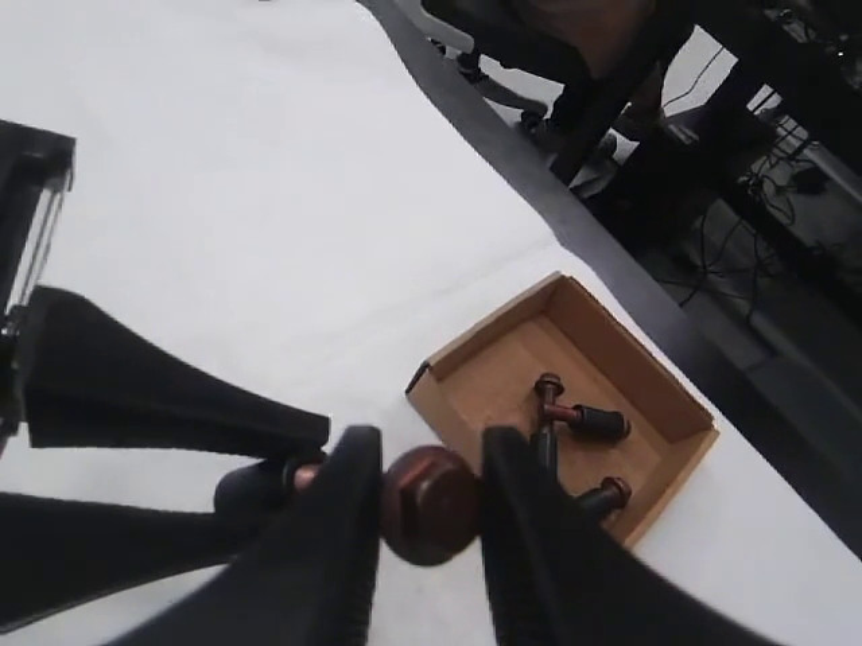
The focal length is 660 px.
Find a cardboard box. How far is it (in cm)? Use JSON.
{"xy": [474, 386], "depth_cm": 44.9}
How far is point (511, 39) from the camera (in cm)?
146.8
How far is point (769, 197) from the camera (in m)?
2.26
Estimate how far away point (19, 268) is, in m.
0.16
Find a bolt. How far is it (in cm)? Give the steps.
Pixel: (428, 510)
Edge pixels: (430, 447), (430, 565)
Size in the image = 565 - 447 = 118 px
Physical size: about 1.9 cm
Distance from the camera = focal length * physical size / size in the image = 660 * 1.9 / 118 = 10.6 cm
